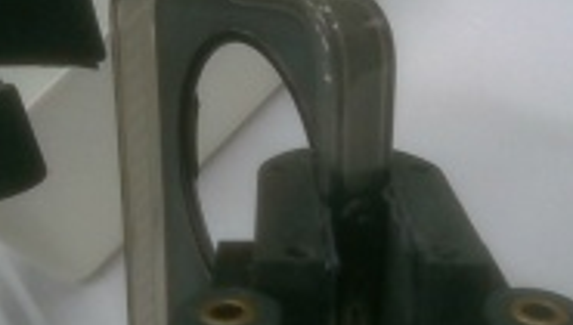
<question>Need to know the nearer one: the surface at column 521, row 131 or the surface at column 13, row 311.</question>
<answer>surface at column 521, row 131</answer>
<question>Can you tell how far the surface at column 153, row 10 is from the camera in centimetres?</question>
<answer>12</answer>
<question>Which is closer to the camera if you compare the surface at column 571, row 317 and the surface at column 202, row 47?</question>
<answer>surface at column 571, row 317</answer>
<question>What's farther from the viewpoint: the surface at column 82, row 205 or the surface at column 147, row 13?</question>
<answer>surface at column 82, row 205</answer>
<question>Could you work out the distance between the surface at column 82, row 205 and the surface at column 153, row 10 in centimetres?</question>
<answer>22</answer>
<question>need distance the surface at column 571, row 317 to the surface at column 521, row 131
I need it in centimetres.</question>
<answer>22</answer>
